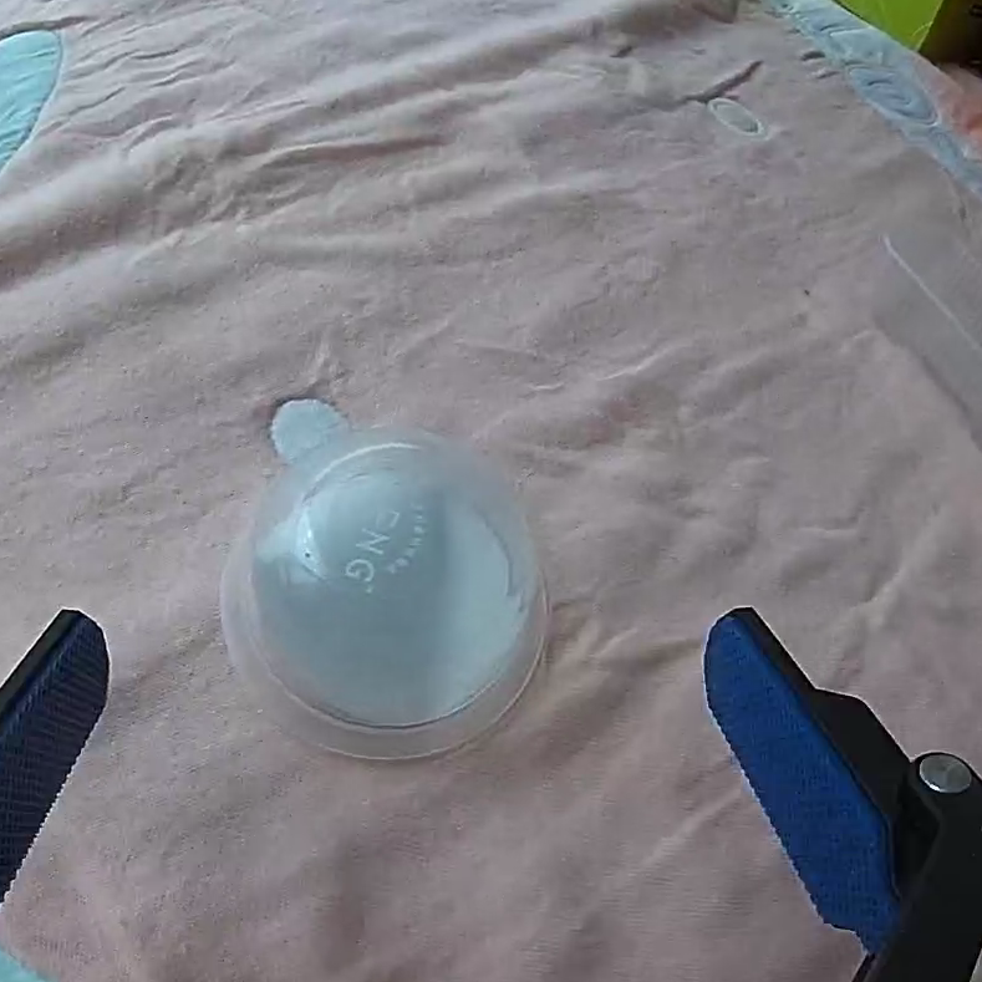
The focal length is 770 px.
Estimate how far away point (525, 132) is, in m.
0.25
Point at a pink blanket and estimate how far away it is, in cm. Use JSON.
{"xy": [453, 135], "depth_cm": 24.9}
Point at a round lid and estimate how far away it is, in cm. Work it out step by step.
Pixel: (385, 606)
Edges: (223, 593), (543, 593)
Apparent size = 543 - 223 = 320 px
True size: about 6.9 cm
Depth = focal length * true size / apparent size = 770 * 6.9 / 320 = 16.6 cm
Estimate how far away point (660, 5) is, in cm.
32.1
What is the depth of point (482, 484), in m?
0.18
